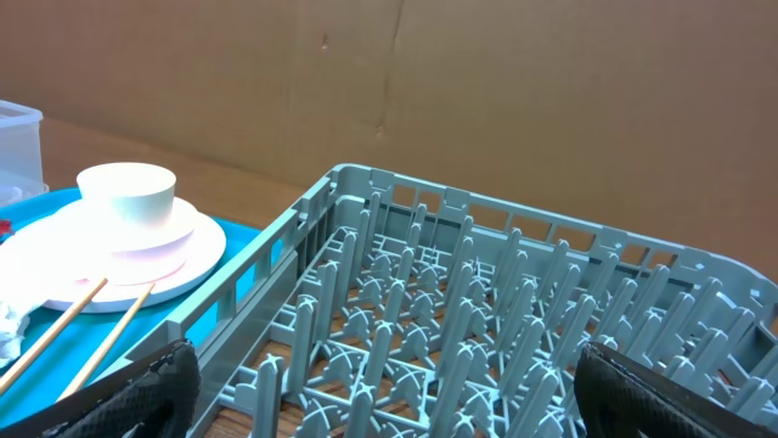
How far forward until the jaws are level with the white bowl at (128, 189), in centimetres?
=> 24.6
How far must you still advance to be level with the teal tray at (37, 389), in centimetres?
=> 11.6
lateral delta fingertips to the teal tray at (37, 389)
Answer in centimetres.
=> left 23.3
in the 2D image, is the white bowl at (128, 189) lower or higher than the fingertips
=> higher
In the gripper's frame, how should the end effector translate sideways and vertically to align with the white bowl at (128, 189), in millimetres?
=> left 225 and down 48
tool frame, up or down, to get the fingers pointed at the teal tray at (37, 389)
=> down
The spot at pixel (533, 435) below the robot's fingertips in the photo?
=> yes
